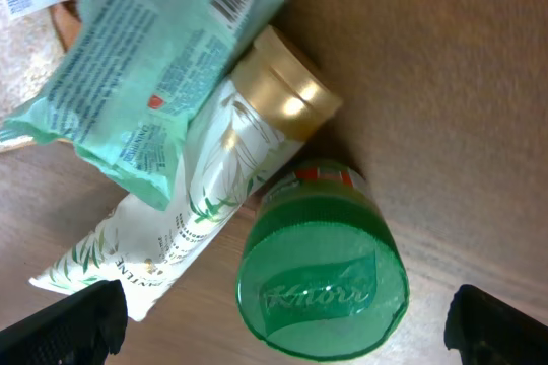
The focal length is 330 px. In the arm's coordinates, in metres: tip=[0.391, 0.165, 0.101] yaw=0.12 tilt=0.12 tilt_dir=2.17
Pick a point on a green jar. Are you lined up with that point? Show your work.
Green jar: at (323, 282)
Spot straight below the gripper: (285, 253)
Gap right in the image ≈ 0.015 m
Gap up in the image ≈ -0.012 m
Image right, in the arm's axes = (cos(yaw), sin(yaw)) = (cos(0.12), sin(0.12)) = (0.993, 0.120)
Image up, in the arm's axes = (-sin(yaw), cos(yaw)) = (-0.120, 0.993)
Move = gap right × image right + gap up × image up = 0.015 × (0.993, 0.120) + (-0.012) × (-0.120, 0.993) = (0.016, -0.010) m
Goal = tip + move = (0.391, 0.165) + (0.016, -0.010) = (0.407, 0.155) m
Length of the move = √(0.016² + (-0.010)²) = 0.019 m
Lined up (within 0.02 m)? 0.019 < 0.02, so yes
